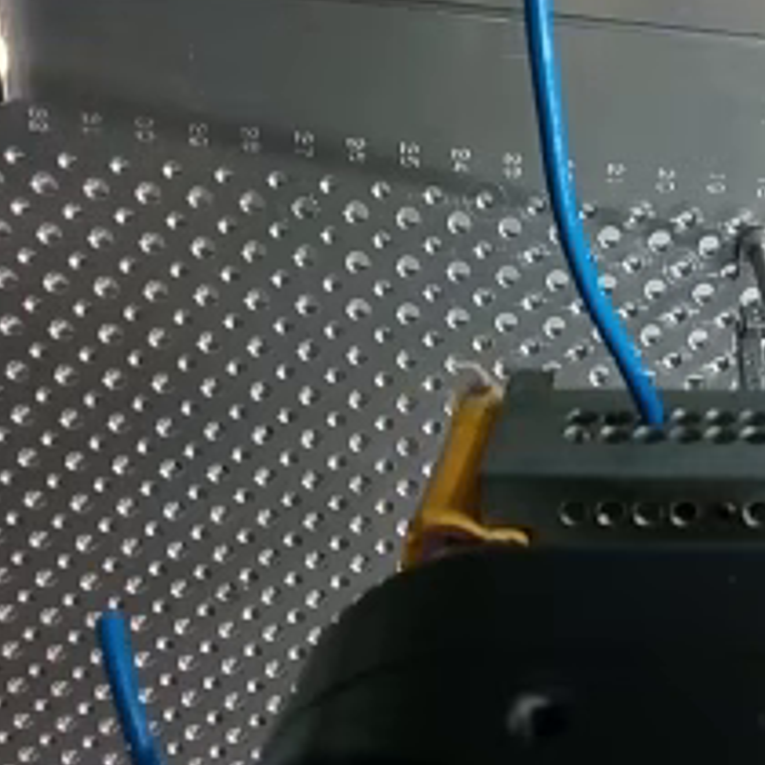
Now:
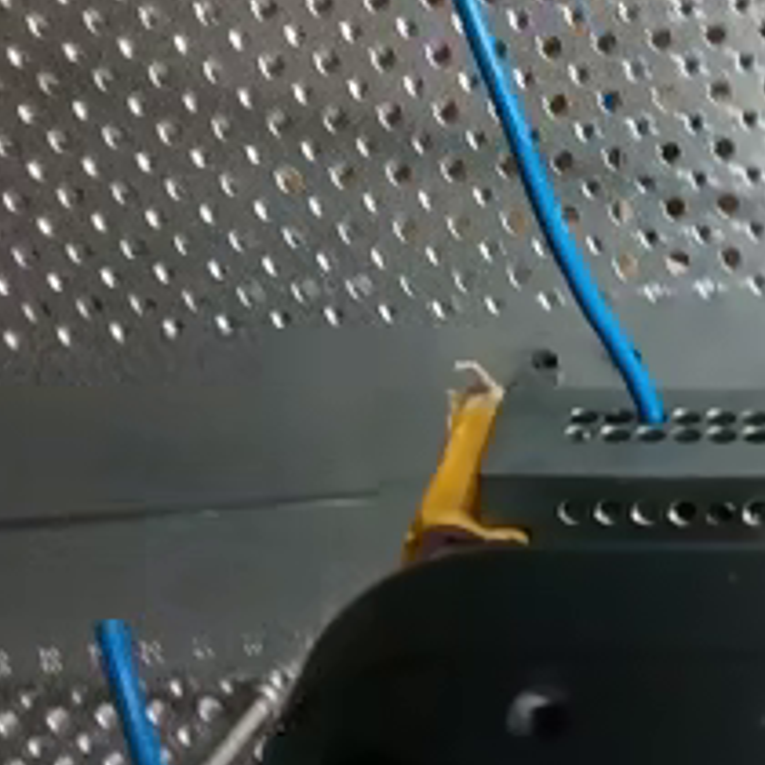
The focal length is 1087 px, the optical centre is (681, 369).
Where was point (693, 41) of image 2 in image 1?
out of view
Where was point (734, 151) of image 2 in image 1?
out of view
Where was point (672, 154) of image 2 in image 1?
out of view
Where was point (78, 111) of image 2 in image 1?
out of view
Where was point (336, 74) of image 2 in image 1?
out of view
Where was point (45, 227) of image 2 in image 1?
out of view
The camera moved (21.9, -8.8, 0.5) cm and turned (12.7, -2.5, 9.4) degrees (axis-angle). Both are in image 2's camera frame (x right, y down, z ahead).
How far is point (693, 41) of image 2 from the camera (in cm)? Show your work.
Match in image 1: out of view, so can't triangulate
Depth by eye: about 39.8 cm
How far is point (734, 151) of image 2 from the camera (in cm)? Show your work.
Match in image 1: out of view, so can't triangulate
Depth by eye: about 40.5 cm
